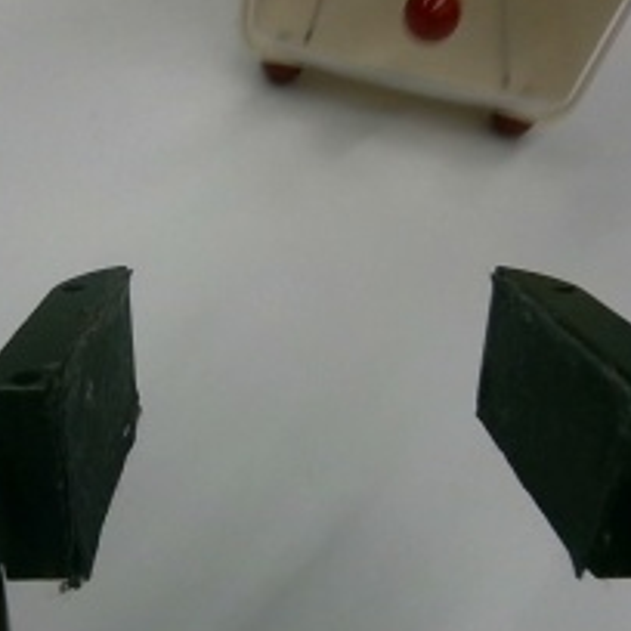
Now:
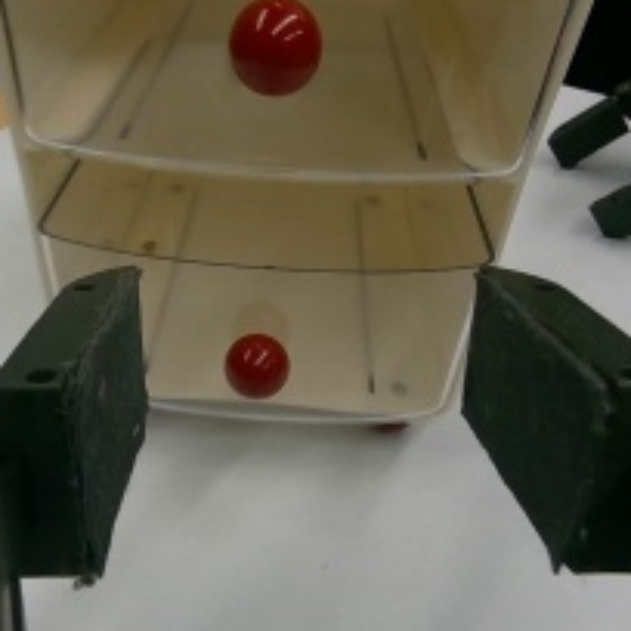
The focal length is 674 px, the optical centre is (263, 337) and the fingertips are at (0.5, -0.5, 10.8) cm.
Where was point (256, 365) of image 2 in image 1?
[434, 9]
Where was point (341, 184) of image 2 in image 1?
out of view
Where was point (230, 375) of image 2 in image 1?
[408, 19]
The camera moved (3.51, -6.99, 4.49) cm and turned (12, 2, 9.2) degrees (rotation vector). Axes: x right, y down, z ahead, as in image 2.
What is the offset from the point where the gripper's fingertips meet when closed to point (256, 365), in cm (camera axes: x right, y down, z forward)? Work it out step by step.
Same point in image 1: (434, 9)
Lens distortion: small
With the camera's turn undone = (434, 9) rotated by (-12, -2, -9.2) degrees = (358, 152)
Shift in y = 152 - 365 = -213 px
Pixels from centre = 152 - 337 = -185 px
Depth = (focal length · move down - pixels from centre · move ahead) / shift = (674 · (-6.99) - (-185) · 4.49) / (-213) = (-4711.26 - (-830.65)) / (-213) = -3880.61 / (-213) = 18.2 cm
Right of the camera = (x - centre x) · depth / focal length = (256 - 263) · 18.2 / 674 = -0.2 cm
Down from the camera = (y - centre y) · depth / focal length = (365 - 337) · 18.2 / 674 = 0.8 cm
Offset = (right, down, depth) - fingertips = (-0.2, 0.8, 18.2) - (0.5, -0.5, 10.8) = (-0.7, 1.3, 7.4) cm
If I closed now, would that point be between the fingertips? no
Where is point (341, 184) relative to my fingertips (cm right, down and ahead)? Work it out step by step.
Same point in image 1: out of view, so can't triangulate
Depth ≈ 16.4 cm
Right of the camera = (x - centre x) · depth / focal length = (341 - 263) · 16.4 / 674 = 1.9 cm
Down from the camera = (y - centre y) · depth / focal length = (184 - 337) · 16.4 / 674 = -3.7 cm
Offset = (right, down, depth) - fingertips = (1.9, -3.7, 16.4) - (0.5, -0.5, 10.8) = (1.4, -3.2, 5.6) cm
If I closed now, would that point be between the fingertips? no
